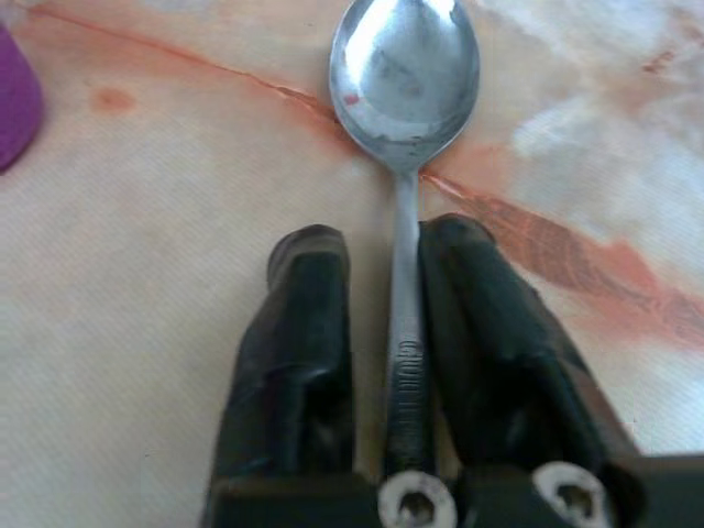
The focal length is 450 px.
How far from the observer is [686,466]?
72 mm

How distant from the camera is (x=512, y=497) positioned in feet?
0.234

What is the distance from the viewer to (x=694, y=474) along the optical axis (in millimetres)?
71

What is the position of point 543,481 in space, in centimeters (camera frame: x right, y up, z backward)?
(3.3, -3.8, -7.5)

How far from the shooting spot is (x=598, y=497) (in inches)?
3.00

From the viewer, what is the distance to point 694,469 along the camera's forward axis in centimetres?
7.1

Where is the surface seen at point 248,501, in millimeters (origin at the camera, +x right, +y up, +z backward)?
(-16, -38, -69)

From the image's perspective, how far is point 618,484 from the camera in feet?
0.247

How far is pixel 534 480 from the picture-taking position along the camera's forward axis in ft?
0.244

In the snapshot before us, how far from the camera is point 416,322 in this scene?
8.5 cm

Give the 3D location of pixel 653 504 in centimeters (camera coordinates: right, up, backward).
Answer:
(4.9, -4.0, -7.1)

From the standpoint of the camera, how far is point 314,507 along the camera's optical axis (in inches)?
2.63
